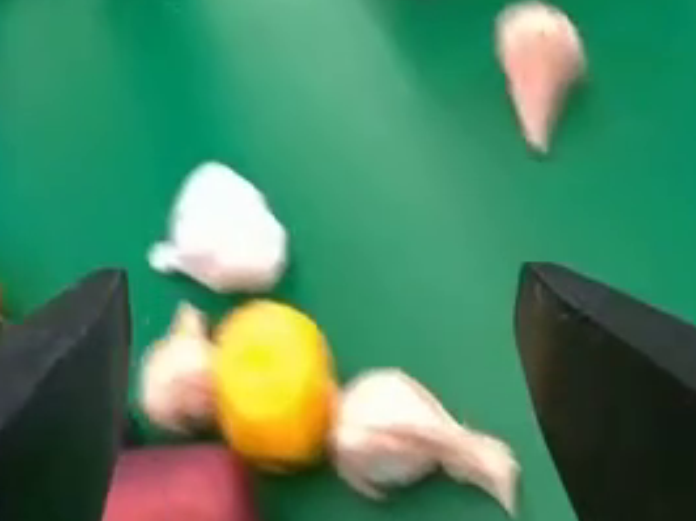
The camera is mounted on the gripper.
Question: To bring the lemon located at (276, 386) to the garlic bulb located at (399, 438), is the motion to the right or to the left in the image? Format: JSON
Answer: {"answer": "right"}

Question: Do you think the lemon located at (276, 386) is too wide for the gripper fingers if they open to 7.3 centimetres? Format: JSON
Answer: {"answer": false}

